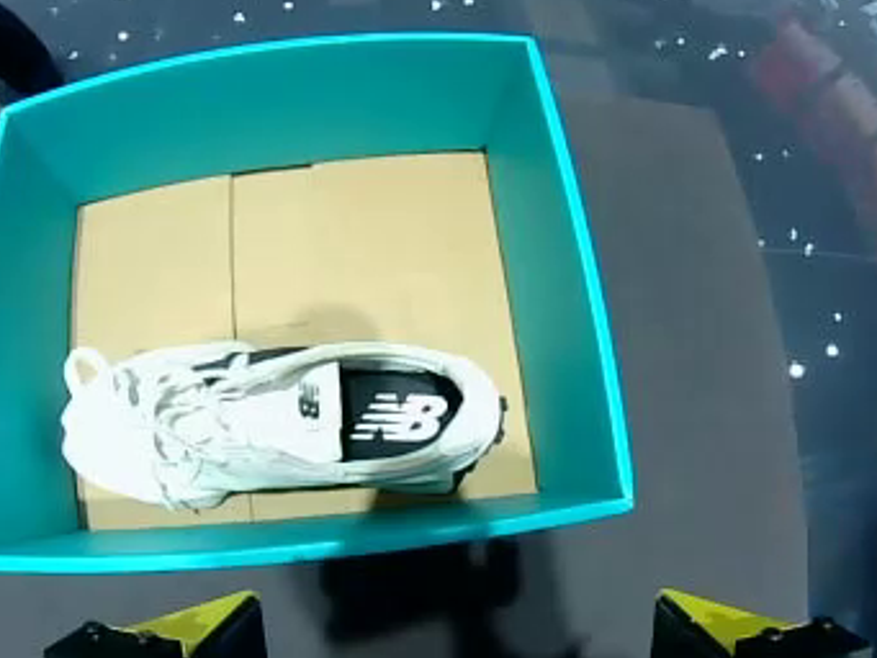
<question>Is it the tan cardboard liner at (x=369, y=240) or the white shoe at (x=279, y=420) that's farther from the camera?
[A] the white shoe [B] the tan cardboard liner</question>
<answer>B</answer>
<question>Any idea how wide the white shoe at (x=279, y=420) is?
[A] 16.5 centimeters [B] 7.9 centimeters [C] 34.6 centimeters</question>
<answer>B</answer>
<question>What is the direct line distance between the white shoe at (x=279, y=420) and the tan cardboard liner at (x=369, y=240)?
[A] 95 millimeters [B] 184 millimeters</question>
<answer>B</answer>
